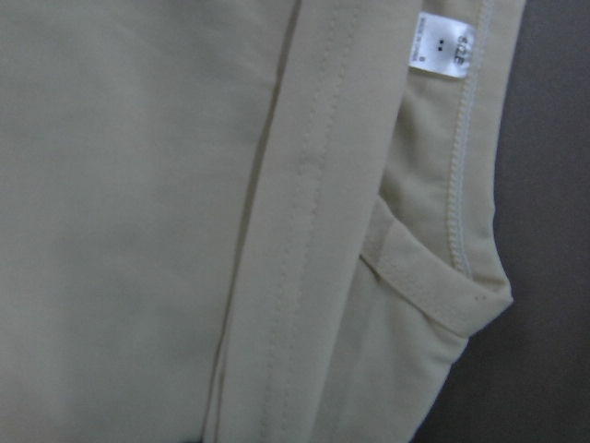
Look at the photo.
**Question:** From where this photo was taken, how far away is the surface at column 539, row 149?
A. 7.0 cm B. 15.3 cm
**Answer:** B

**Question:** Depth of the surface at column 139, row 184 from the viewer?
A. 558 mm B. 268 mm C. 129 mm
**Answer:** C

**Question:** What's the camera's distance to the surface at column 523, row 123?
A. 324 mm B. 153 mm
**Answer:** B

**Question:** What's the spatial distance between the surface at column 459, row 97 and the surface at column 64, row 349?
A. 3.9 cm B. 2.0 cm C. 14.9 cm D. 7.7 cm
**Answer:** C

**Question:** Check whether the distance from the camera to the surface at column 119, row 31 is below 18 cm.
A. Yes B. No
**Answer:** A

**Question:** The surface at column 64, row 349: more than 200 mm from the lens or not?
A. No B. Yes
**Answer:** A

